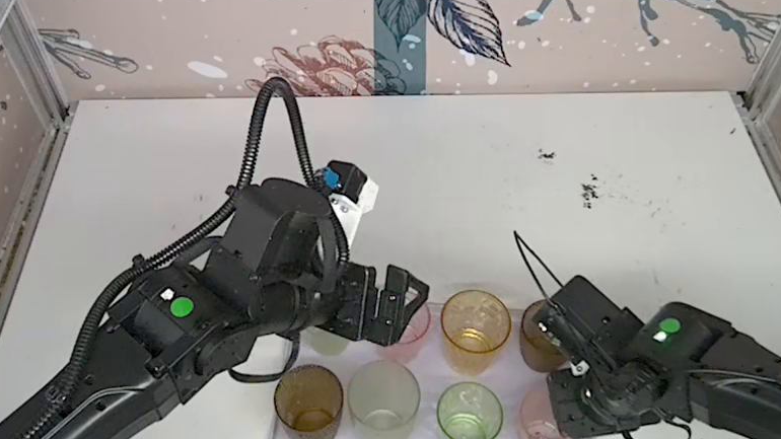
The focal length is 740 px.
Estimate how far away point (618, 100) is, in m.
1.248
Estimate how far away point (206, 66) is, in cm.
121.7
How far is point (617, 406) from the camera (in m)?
0.649
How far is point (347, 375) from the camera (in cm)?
81.5
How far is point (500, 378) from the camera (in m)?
0.919
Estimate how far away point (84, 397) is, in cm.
45.7
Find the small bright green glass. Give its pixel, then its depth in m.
(470, 415), 0.874 m
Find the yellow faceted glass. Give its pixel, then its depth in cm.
(472, 327), 94.1 cm
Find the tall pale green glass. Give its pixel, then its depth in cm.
(382, 394), 81.6 cm
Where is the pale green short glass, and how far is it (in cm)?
(324, 342), 93.9 cm
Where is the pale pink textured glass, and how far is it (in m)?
(543, 438), 0.865 m
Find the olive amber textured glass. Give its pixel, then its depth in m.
(309, 403), 0.854 m
